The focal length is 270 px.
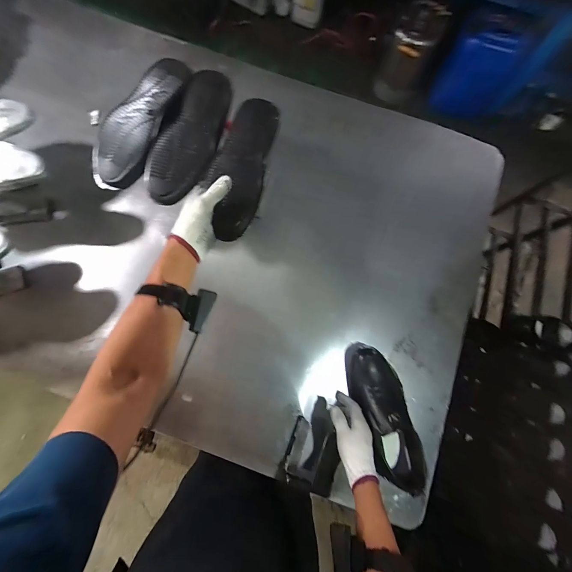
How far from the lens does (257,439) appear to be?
24.47 inches

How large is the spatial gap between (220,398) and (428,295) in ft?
1.92

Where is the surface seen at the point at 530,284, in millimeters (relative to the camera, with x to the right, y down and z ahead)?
(837, -5, 913)

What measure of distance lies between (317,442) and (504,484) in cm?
66.9

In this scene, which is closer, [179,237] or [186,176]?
[179,237]

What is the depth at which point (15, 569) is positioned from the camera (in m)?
0.16

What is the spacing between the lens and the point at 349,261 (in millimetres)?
655

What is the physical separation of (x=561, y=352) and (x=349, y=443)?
2.473 feet

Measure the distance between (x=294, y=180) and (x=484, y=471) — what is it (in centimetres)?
109.5

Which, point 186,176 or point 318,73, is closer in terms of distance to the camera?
point 186,176

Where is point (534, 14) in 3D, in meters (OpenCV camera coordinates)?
(0.977, -1.066, 1.045)

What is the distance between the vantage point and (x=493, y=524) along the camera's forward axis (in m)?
0.79

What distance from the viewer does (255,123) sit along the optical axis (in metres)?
0.51

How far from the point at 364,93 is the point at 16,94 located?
1.60m

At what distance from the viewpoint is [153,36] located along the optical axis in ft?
2.71

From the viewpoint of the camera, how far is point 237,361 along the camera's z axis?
0.68 meters

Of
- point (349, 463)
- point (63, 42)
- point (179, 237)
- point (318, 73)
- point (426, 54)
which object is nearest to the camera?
point (179, 237)

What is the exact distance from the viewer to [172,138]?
0.51m

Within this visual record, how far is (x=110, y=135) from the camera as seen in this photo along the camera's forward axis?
0.51m

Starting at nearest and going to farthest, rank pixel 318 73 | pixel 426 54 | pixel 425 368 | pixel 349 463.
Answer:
pixel 349 463 → pixel 425 368 → pixel 426 54 → pixel 318 73

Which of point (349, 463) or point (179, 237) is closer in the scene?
point (179, 237)

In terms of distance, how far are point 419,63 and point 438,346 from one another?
60.57 inches

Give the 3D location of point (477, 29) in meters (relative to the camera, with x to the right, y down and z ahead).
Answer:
(0.869, -1.167, 1.211)
